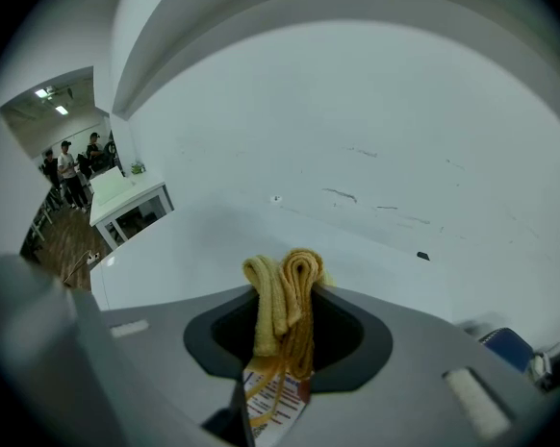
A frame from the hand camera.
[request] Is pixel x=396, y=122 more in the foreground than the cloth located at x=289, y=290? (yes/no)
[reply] No
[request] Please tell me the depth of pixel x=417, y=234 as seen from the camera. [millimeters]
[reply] Its depth is about 242 millimeters.
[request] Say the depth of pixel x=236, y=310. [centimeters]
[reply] It's roughly 6.9 centimeters from the lens.
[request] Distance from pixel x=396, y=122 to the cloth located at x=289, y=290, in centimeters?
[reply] About 29.5 centimeters.
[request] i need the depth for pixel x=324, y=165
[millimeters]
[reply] The depth is 286 millimeters.
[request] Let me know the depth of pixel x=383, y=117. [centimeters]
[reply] It's about 17.6 centimeters away.
